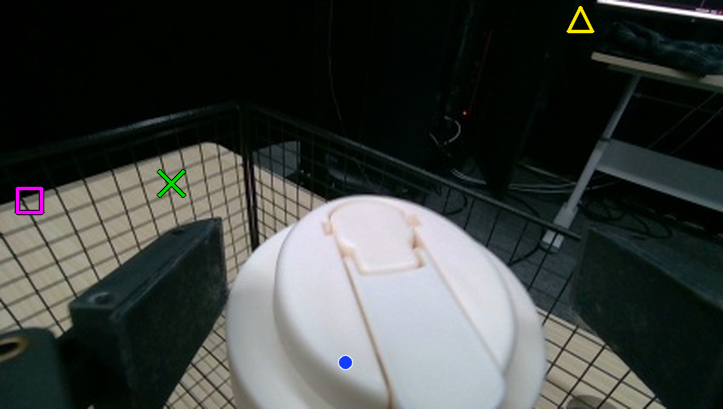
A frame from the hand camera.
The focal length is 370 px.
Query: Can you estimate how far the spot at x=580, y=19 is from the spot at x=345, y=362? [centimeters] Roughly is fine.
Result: Looks like 163 cm.
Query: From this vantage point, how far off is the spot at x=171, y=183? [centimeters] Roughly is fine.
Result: It's about 45 cm away.
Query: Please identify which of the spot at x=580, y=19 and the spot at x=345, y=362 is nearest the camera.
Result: Going with the spot at x=345, y=362.
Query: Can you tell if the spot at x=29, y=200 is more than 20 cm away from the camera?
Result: Yes
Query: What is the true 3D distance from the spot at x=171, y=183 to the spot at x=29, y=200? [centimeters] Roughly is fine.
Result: Best guess: 14 cm.
